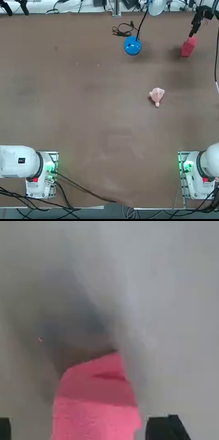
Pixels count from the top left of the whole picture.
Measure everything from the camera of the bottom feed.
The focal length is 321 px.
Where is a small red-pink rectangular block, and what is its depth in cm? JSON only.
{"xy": [94, 423], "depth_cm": 22.9}
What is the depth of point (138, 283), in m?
0.335
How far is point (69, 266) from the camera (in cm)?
33.3
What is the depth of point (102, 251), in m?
0.331
